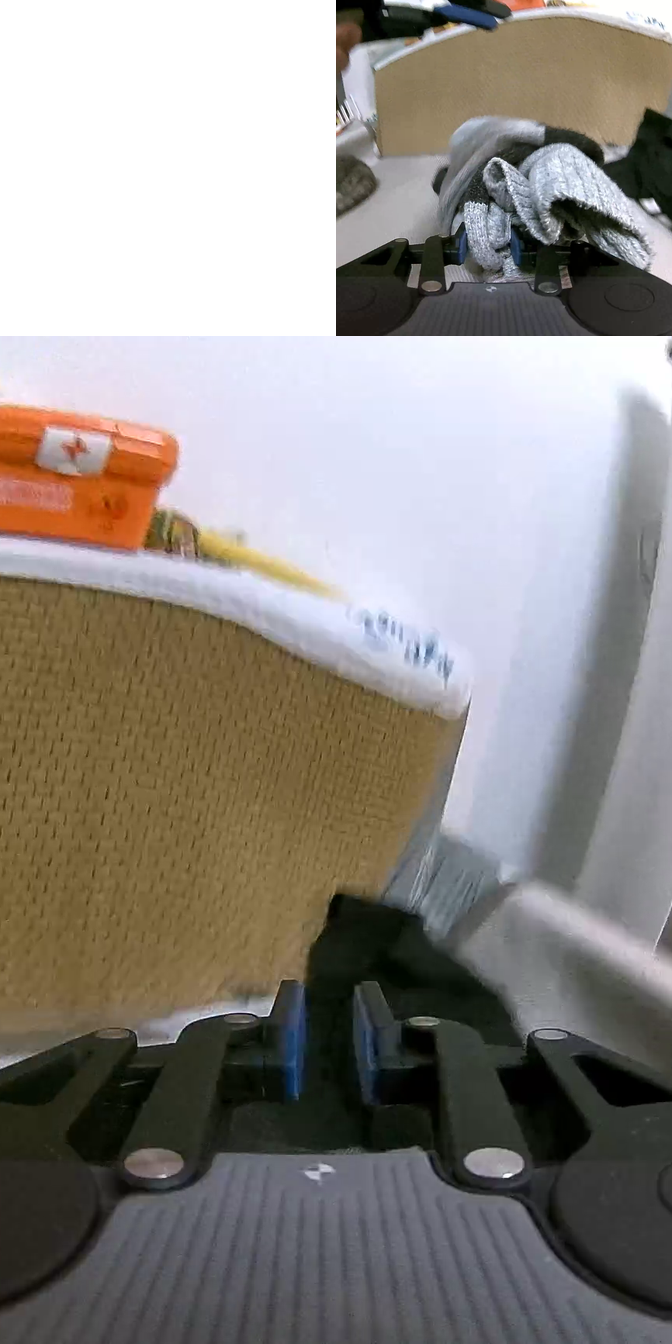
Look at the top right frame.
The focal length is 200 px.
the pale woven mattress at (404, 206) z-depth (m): 0.392
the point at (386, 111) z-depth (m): 0.694
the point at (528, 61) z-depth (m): 0.491
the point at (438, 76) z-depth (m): 0.586
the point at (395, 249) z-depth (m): 0.078
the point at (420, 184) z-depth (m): 0.474
